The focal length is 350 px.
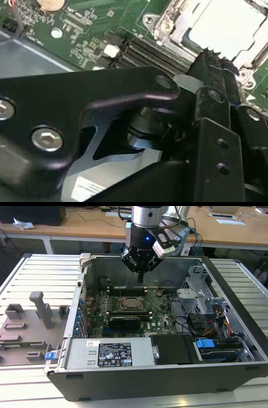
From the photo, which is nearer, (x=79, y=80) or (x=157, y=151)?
(x=79, y=80)

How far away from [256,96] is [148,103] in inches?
7.59

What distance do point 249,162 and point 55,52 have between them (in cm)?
20.5

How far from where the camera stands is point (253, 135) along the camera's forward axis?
0.109 meters

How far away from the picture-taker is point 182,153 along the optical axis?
9.6 centimetres

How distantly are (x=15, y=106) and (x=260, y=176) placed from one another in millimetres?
65

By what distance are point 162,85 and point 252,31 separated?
0.156m

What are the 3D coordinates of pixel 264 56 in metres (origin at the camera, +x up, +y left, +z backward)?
(0.033, -0.097, -0.248)

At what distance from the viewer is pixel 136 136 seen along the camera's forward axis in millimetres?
108

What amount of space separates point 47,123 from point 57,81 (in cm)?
1.7

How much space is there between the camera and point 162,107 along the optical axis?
0.353 feet

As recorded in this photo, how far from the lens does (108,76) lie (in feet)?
0.334

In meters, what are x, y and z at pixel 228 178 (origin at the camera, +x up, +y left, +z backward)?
(-0.018, -0.022, -0.078)

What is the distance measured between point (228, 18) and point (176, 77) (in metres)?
0.123

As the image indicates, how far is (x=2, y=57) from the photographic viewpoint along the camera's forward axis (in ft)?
0.803

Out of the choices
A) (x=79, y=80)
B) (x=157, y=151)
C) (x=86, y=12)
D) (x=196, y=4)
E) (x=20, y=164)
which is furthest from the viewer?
(x=86, y=12)

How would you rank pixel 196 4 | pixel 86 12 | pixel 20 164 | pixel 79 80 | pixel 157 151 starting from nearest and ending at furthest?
pixel 20 164 → pixel 79 80 → pixel 157 151 → pixel 196 4 → pixel 86 12

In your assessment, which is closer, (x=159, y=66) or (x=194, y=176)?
(x=194, y=176)

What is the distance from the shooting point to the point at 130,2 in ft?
0.814

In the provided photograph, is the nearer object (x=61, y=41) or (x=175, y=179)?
(x=175, y=179)

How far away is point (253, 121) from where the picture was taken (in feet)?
0.384

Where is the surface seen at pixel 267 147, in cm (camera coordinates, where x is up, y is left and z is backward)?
(-1.4, -4.1, -10.3)

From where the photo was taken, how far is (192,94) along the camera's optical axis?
4.86 inches
